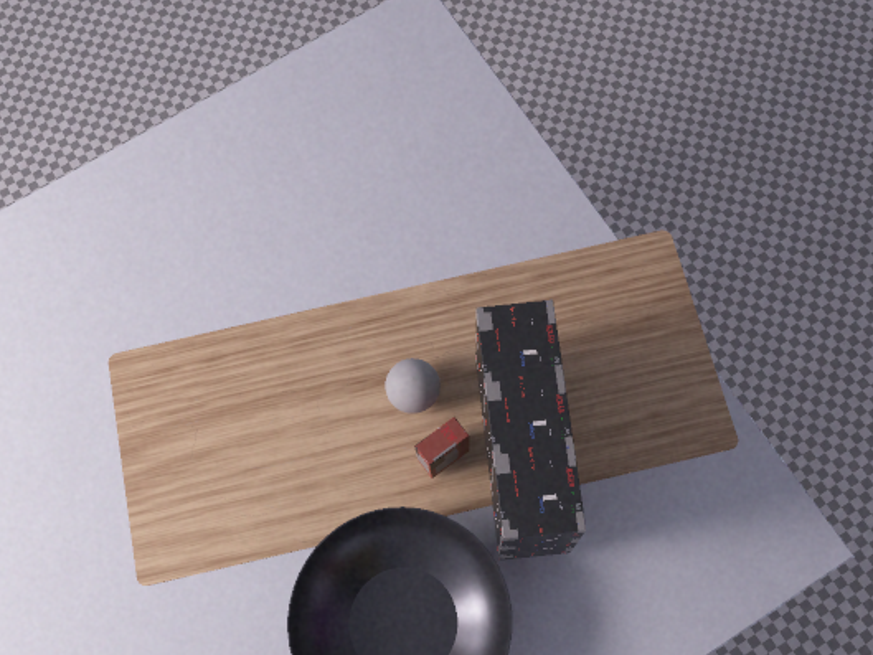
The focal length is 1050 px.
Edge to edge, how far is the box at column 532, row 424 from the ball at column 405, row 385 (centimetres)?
4.0

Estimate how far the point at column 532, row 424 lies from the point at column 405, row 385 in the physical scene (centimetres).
17.5

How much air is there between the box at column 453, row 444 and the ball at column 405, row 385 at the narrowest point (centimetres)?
3.2

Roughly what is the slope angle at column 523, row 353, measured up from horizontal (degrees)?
0

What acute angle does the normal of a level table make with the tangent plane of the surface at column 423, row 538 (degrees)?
54

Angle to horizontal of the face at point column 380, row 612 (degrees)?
0

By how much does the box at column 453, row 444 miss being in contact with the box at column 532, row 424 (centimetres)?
1.7

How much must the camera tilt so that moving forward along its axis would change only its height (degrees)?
19

